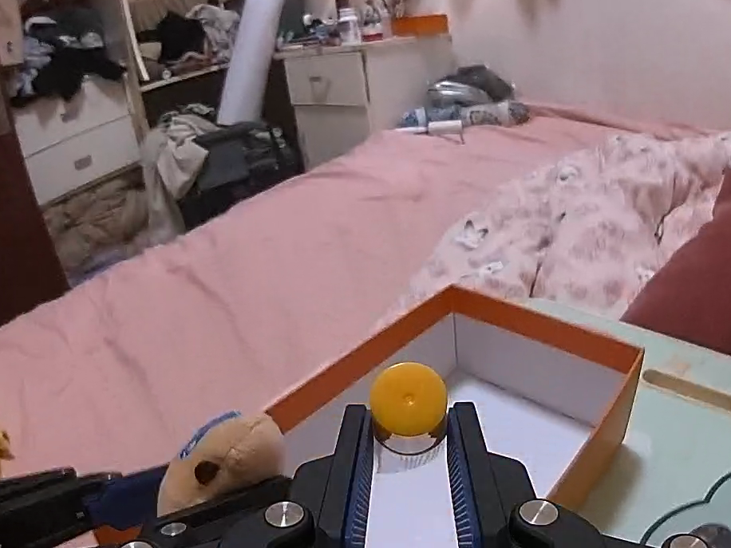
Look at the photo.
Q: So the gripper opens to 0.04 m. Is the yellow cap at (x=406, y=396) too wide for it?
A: no
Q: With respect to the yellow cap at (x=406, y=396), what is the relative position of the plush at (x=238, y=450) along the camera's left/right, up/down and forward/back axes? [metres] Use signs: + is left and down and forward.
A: 0.049, 0.023, 0.025
